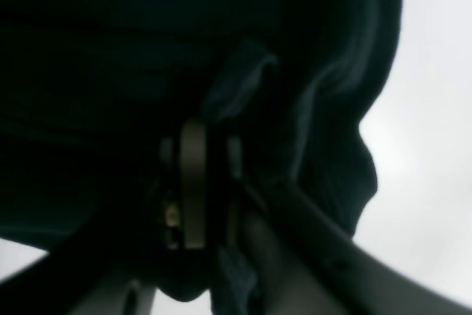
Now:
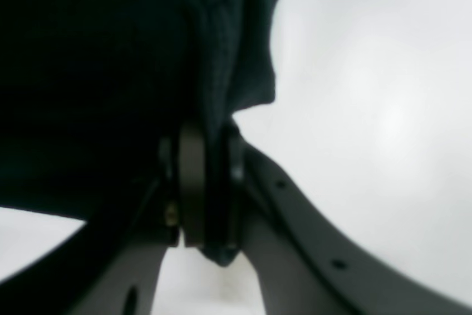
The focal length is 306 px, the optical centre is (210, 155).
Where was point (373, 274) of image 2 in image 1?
on the gripper
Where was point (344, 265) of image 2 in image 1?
on the gripper
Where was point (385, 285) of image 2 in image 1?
on the gripper
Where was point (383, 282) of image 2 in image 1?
on the gripper
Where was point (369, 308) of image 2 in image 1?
on the gripper
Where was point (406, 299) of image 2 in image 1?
on the gripper
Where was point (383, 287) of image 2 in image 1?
on the gripper
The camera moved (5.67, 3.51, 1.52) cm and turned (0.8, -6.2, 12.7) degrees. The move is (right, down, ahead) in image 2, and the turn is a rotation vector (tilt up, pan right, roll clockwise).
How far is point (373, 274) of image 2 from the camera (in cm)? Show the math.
In image 1: it moves with the camera, so can't triangulate
Depth by eye ≈ 5.4 cm
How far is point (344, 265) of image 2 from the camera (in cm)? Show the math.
In image 1: it moves with the camera, so can't triangulate
Depth by eye ≈ 5.6 cm
